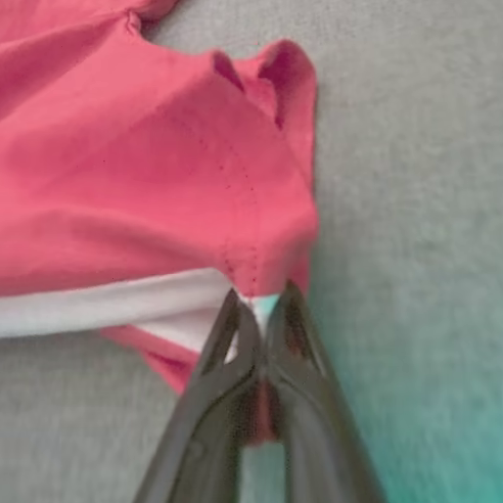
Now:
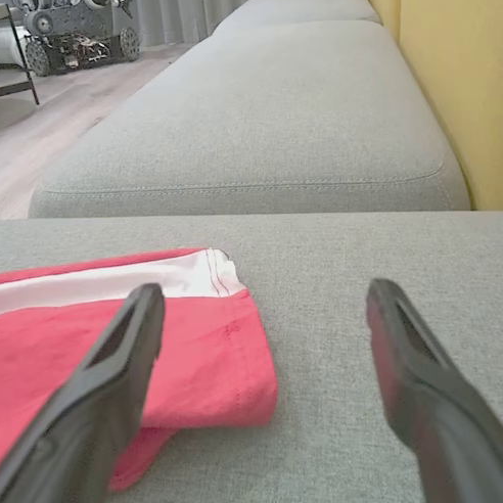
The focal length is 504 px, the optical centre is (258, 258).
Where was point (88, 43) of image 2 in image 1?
out of view
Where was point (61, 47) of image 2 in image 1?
out of view
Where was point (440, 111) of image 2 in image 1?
out of view
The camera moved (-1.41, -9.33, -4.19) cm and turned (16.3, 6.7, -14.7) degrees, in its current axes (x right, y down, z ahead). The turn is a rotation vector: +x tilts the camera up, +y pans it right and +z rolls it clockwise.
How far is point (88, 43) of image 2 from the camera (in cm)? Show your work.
In image 1: out of view, so can't triangulate
Estimated depth ≈ 312.7 cm
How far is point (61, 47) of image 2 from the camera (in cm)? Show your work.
In image 1: out of view, so can't triangulate
Estimated depth ≈ 309.5 cm
